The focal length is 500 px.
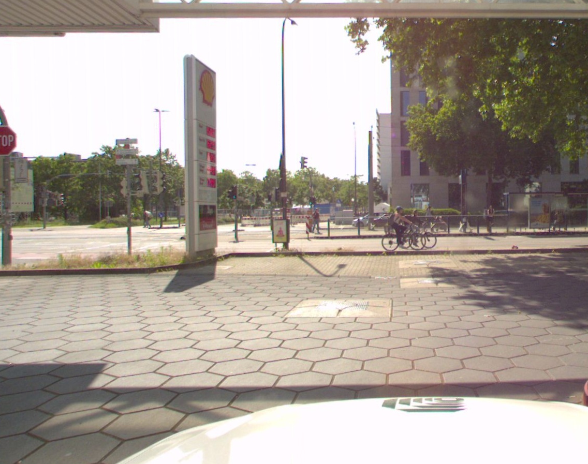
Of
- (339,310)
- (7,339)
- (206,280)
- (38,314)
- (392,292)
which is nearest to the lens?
(7,339)

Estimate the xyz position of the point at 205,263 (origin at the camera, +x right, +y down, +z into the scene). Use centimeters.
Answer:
(-225, 81, 1485)

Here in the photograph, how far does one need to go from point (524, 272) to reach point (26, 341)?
9.68 meters

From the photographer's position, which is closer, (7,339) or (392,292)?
(7,339)

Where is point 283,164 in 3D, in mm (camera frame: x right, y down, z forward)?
(-241, -2660, 20337)

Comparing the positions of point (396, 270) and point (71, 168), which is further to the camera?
point (71, 168)

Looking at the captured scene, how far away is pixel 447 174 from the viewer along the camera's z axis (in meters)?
51.3

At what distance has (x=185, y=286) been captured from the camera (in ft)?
35.6

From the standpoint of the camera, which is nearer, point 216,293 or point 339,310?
point 339,310

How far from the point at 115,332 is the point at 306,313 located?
7.99 feet

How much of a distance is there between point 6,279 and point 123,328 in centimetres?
736

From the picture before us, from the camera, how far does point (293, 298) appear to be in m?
9.17

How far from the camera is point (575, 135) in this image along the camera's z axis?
2327 cm

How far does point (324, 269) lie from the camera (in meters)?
13.3

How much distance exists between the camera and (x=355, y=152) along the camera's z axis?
5457cm

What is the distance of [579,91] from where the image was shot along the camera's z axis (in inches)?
491

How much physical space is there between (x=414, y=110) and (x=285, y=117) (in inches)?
1438

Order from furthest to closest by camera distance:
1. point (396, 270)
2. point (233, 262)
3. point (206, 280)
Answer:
point (233, 262) > point (396, 270) > point (206, 280)

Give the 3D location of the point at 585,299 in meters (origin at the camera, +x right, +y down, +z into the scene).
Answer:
(4.83, 1.15, 7.57)

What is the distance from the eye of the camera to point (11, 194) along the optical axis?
232 ft

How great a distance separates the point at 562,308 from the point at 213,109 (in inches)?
521

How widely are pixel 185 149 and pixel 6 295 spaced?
6358mm

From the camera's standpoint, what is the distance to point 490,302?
26.0 feet
